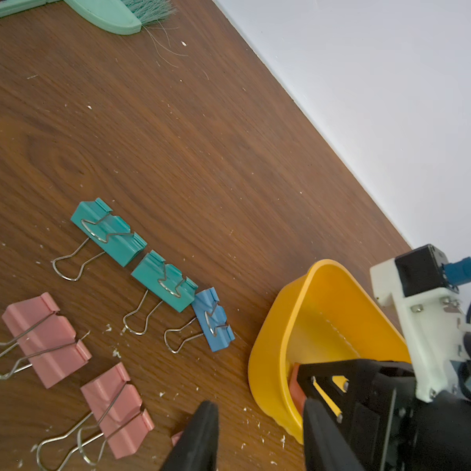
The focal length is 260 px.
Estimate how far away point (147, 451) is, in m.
0.194
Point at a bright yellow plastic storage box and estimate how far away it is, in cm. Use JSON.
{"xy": [326, 322], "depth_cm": 35.0}
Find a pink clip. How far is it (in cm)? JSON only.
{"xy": [54, 334], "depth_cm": 17.1}
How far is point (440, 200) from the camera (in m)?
0.537
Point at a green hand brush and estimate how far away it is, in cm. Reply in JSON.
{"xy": [119, 16], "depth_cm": 28.6}
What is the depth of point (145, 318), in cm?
21.9
